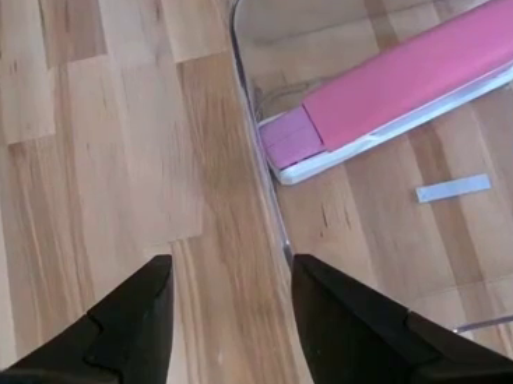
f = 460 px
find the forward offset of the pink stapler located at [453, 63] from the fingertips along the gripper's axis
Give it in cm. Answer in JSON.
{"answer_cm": 13.1}
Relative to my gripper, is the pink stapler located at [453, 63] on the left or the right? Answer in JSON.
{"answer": "right"}
